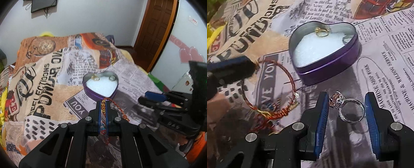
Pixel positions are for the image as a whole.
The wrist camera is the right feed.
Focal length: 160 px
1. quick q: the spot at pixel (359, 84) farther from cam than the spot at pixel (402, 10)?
nope
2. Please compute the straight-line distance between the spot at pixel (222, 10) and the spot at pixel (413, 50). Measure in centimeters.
125.8cm
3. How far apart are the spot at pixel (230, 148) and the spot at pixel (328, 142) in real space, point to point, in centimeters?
11.8cm
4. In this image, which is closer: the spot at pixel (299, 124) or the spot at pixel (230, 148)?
the spot at pixel (299, 124)
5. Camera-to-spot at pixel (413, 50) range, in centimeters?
17.3cm
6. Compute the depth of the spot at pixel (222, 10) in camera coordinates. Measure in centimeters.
96.6cm
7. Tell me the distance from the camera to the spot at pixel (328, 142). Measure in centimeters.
14.6cm
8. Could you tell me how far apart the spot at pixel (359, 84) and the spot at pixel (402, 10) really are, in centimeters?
17.2cm
